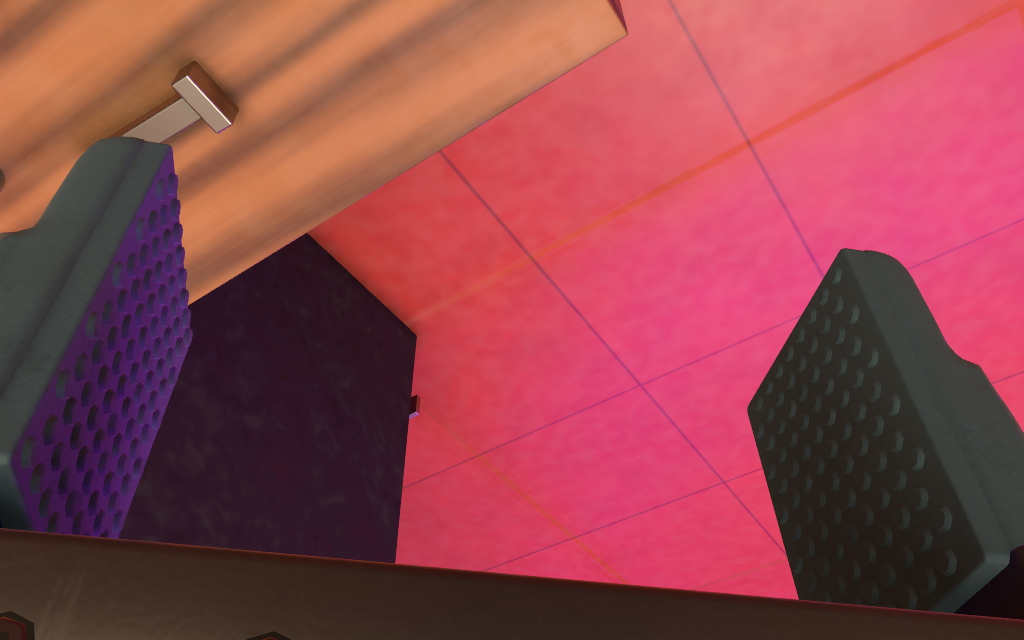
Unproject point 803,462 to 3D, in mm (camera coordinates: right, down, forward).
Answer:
(44, 22, 128)

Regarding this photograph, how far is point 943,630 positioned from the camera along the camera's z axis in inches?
2.82

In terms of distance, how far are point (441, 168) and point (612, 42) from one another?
986mm

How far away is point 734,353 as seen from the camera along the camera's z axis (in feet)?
6.14

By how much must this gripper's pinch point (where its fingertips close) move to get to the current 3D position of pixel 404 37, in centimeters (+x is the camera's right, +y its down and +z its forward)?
(-7.0, -18.4, 43.0)

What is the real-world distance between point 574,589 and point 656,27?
1.39m

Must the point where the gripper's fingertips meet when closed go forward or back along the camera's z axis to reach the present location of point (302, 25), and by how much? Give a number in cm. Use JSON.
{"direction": "forward", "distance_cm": 42.3}

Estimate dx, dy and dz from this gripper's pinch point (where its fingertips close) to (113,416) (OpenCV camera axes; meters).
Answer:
(-0.046, 0.015, -0.030)

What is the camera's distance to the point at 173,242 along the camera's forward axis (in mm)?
118

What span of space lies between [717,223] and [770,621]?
161.1cm

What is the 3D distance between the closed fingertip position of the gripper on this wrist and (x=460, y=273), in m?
1.57

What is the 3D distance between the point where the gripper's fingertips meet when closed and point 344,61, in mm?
486

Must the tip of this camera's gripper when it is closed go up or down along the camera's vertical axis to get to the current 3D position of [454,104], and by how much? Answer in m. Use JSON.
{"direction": "up", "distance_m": 0.148}

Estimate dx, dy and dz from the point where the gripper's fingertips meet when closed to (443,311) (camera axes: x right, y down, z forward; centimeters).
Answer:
(-14.2, -1.4, 164.0)

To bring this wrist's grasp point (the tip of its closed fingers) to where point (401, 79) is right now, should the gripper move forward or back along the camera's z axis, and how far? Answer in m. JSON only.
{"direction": "forward", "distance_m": 0.451}

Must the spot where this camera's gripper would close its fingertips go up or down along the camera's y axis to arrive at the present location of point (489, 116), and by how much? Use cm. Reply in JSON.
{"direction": "up", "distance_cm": 14.1}

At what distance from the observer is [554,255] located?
167.1 centimetres

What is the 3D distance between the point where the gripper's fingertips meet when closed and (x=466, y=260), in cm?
155.2

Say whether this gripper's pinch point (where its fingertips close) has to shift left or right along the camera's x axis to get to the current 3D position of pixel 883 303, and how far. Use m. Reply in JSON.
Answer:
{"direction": "right", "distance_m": 0.053}

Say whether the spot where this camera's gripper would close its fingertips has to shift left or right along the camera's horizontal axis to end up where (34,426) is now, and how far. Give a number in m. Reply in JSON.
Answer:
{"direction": "left", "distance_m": 0.043}
